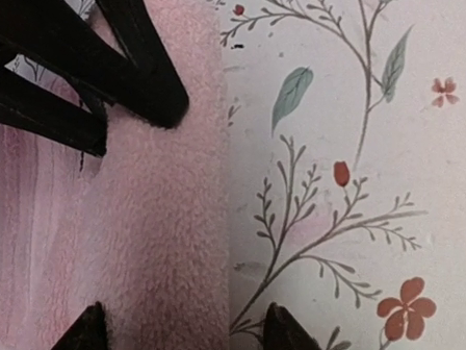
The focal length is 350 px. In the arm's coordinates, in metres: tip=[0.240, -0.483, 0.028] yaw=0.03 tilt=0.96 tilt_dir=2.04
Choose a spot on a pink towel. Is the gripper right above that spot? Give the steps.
Pink towel: pixel (124, 231)
Going straight down, the gripper lands at: (186, 322)
Gap right in the picture ≈ -0.005 m
Gap up in the picture ≈ 0.025 m
Picture right, in the arm's axes = (cos(yaw), sin(yaw)) = (cos(0.03), sin(0.03)) = (1.000, 0.030)
Picture up, in the arm's axes = (-sin(yaw), cos(yaw)) = (-0.030, 1.000)
Move = gap right × picture right + gap up × picture up = -0.005 × (1.000, 0.030) + 0.025 × (-0.030, 1.000) = (-0.006, 0.025) m
Goal = tip + move = (0.240, -0.483) + (-0.006, 0.025) = (0.234, -0.458) m
Distance to move = √((-0.006)² + 0.025²) = 0.026 m
Lined up (within 0.02 m)? 0.026 ≥ 0.02, so no
